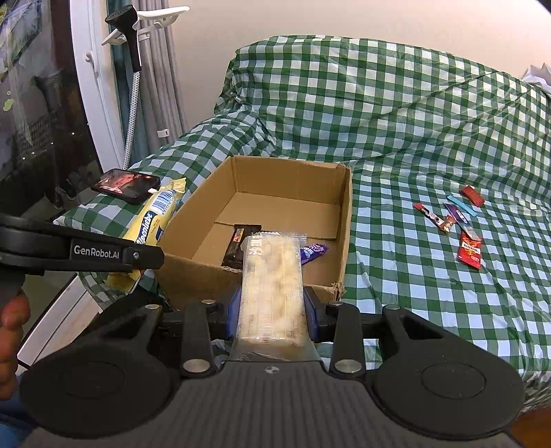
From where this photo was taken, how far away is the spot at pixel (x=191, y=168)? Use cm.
52.1 centimeters.
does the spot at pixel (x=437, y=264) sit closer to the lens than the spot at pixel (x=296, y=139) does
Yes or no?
Yes.
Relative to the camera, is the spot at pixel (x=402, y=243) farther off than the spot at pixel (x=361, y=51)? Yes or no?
No.
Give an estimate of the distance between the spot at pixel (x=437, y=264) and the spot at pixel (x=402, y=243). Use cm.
9.5 centimeters.
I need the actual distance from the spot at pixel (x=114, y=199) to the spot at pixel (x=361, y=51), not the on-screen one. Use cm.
78.0 centimeters.
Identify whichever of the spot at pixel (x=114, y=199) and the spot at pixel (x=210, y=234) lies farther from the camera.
The spot at pixel (x=210, y=234).
